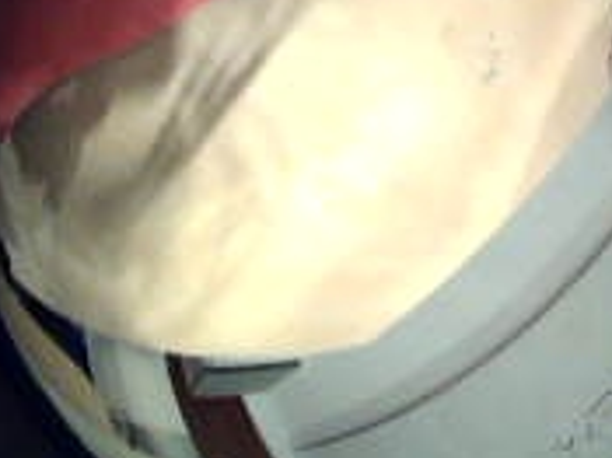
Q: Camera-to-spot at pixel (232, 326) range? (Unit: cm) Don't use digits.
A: twenty-four centimetres
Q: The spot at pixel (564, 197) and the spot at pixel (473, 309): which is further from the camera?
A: the spot at pixel (473, 309)
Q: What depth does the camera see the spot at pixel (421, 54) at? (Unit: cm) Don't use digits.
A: nine centimetres
